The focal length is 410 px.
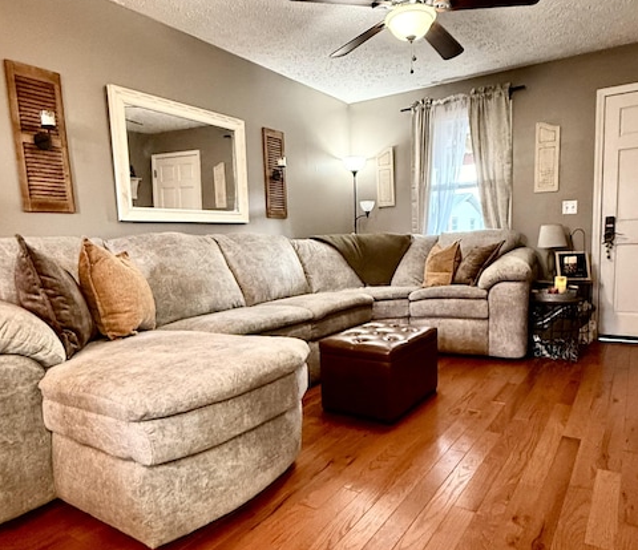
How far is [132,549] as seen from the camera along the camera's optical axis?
1.35 meters

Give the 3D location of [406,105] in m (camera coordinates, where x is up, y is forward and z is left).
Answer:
(1.88, 4.36, -0.98)

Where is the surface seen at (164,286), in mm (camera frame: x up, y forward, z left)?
(-63, 2555, 919)

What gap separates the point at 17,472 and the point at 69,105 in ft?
6.59

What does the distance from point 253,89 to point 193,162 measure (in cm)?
95

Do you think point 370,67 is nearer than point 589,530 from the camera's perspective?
No

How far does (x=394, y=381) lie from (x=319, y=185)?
2.88 metres

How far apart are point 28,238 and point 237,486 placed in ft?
5.56

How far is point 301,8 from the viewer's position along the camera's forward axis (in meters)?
2.65

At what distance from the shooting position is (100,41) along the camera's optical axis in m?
2.62

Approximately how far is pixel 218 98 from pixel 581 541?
3481 mm

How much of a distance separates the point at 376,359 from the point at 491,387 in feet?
3.14

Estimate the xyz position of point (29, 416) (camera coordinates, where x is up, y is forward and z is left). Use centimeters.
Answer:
(-48, 152, 99)

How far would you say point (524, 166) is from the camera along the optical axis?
3.74 metres

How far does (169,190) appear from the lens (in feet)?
10.0

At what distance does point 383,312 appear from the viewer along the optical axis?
11.2 ft

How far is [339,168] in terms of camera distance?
470 cm

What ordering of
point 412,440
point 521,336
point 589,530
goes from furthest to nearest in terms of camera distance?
1. point 521,336
2. point 412,440
3. point 589,530

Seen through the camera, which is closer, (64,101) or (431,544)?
(431,544)

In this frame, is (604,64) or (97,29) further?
(604,64)

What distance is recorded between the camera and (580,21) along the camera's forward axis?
276 cm

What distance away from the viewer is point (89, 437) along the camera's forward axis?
1.39 metres

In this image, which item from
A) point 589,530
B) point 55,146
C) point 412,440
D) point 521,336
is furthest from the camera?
point 521,336
